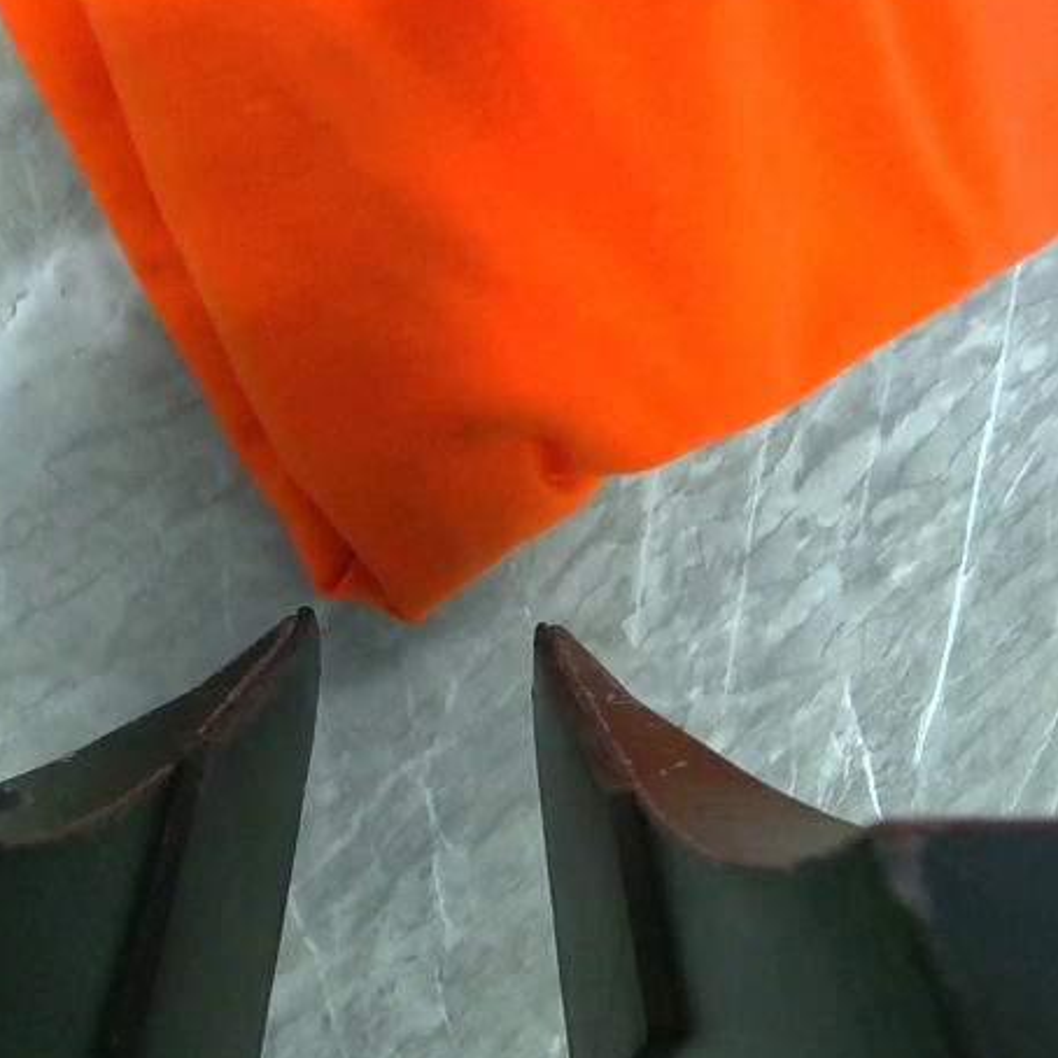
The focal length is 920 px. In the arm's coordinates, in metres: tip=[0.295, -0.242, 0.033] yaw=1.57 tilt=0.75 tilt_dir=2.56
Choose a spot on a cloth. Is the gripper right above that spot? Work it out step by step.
Cloth: pixel (488, 241)
Spot straight below the gripper: (403, 622)
Gap right in the picture ~ 0.009 m
Gap up in the picture ~ 0.063 m
Picture right, in the arm's axes = (cos(yaw), sin(yaw)) = (cos(1.57), sin(1.57)) = (0.001, 1.000)
Picture up, in the arm's axes = (-sin(yaw), cos(yaw)) = (-1.000, 0.001)
Move = gap right * picture right + gap up * picture up = 0.009 * (0.001, 1.000) + 0.063 * (-1.000, 0.001) = (-0.063, 0.009) m
Target = tip + move = (0.295, -0.242) + (-0.063, 0.009) = (0.232, -0.233) m
Distance to move = sqrt((-0.063)**2 + 0.009**2) = 0.064 m
Lined up (within 0.02 m)? 0.064 >= 0.02, so no
